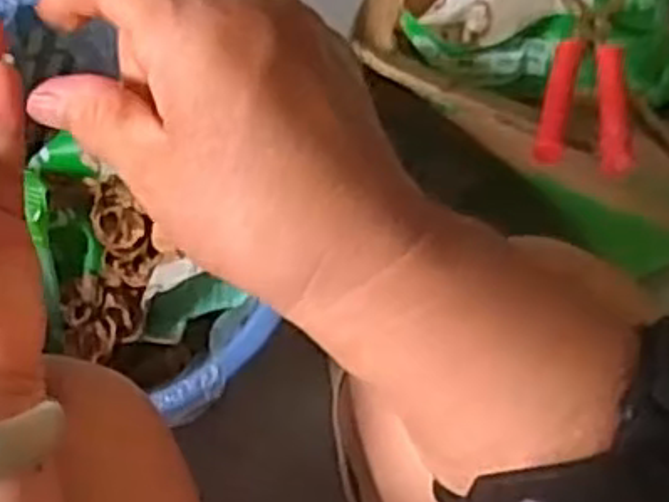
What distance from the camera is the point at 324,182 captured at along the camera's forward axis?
26.9cm

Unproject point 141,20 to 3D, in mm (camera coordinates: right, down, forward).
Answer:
(-56, -65, 276)

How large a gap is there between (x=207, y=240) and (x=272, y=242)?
20 millimetres

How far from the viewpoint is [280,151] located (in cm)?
26.7

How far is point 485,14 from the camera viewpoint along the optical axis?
64.3 centimetres

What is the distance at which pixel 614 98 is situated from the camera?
566mm

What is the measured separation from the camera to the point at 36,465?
0.264m

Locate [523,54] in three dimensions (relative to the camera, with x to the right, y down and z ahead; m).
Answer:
(0.099, -0.112, 0.644)

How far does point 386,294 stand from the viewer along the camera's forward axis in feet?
0.891

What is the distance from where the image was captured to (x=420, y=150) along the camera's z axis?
2.604ft

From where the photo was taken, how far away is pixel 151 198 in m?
0.290

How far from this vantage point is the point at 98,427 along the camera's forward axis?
1.006 ft

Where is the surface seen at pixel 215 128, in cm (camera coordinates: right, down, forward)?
(-3.4, -3.3, 27.0)
